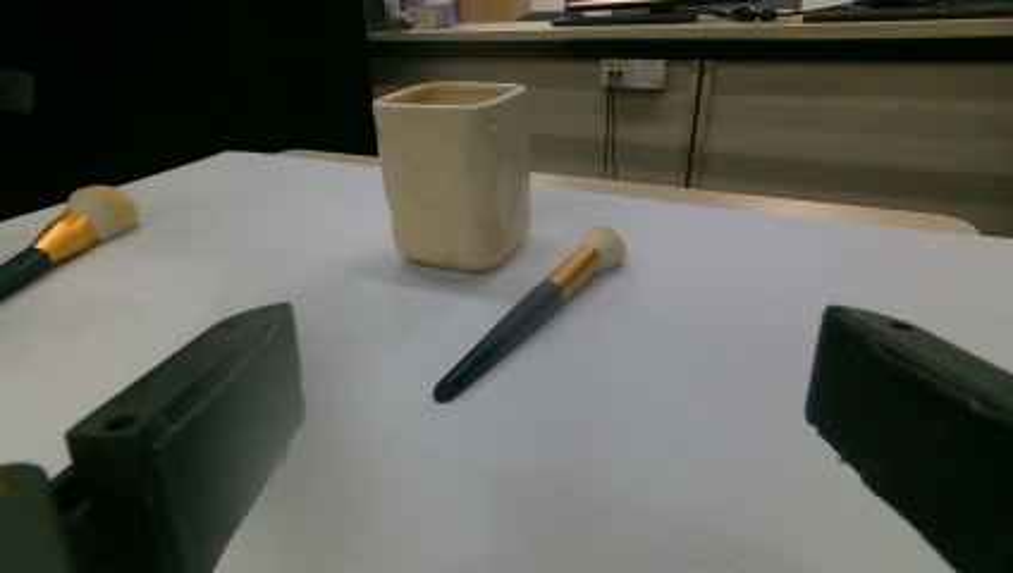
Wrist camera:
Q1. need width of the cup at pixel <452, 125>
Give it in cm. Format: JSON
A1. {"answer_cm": 9.6}

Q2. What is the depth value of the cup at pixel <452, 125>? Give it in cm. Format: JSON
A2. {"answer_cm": 29.3}

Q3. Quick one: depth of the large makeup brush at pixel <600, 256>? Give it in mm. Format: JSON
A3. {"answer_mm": 328}

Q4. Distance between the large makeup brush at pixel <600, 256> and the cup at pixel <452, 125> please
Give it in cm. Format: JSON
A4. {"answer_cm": 12.1}

